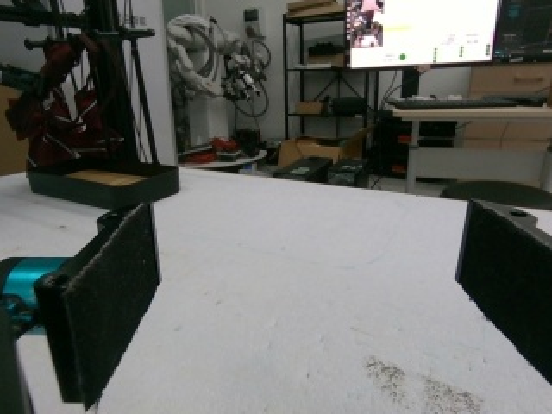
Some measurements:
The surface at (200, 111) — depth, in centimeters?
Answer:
around 308.9 centimeters
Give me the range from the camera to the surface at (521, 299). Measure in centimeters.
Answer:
around 8.3 centimeters
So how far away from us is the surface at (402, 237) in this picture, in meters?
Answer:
around 0.328 meters
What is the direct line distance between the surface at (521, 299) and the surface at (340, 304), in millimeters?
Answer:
around 157 millimeters
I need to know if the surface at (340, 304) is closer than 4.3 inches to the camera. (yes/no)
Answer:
no
